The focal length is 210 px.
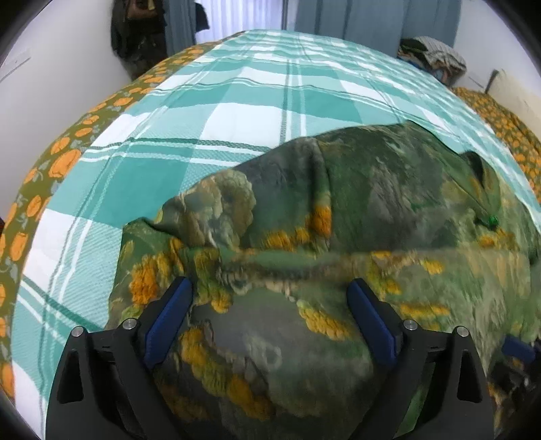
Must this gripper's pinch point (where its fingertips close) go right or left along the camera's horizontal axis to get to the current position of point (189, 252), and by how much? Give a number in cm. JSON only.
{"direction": "left", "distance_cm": 3.9}

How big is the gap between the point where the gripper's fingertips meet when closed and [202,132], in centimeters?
13.8

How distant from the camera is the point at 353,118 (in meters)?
0.21

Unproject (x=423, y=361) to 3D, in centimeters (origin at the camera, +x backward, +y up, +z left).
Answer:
(-4.0, -4.3, -4.8)

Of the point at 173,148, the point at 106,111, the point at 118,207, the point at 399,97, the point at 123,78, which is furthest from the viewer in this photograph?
the point at 123,78

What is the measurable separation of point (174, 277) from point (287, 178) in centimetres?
7.8

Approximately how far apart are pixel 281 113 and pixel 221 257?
16.7cm

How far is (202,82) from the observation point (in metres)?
0.25

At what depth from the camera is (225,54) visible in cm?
38.7

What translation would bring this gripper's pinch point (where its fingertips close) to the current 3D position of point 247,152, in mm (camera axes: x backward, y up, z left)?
(-26, 90, 17)

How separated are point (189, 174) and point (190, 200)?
50mm

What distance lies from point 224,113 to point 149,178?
0.11m

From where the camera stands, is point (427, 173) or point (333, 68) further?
point (333, 68)

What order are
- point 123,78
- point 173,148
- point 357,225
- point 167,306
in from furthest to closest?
1. point 123,78
2. point 173,148
3. point 357,225
4. point 167,306

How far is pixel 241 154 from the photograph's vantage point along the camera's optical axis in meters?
0.16

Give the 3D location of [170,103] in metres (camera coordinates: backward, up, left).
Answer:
(-0.213, 0.152, 0.125)

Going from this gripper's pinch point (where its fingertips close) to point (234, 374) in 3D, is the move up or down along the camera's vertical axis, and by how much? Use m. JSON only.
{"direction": "down", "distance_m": 0.024}

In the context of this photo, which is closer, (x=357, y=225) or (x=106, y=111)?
(x=357, y=225)

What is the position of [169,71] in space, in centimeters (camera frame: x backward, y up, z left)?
(-31.9, 31.9, 20.9)

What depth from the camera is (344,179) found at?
10.9 centimetres

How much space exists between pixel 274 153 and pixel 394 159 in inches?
3.15

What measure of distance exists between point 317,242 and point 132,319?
0.09m

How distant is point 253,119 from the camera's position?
0.608 ft

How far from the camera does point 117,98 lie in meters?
0.25

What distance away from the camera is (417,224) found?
0.330 feet

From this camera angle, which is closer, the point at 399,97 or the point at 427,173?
the point at 427,173

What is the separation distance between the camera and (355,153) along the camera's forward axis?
11.7 cm
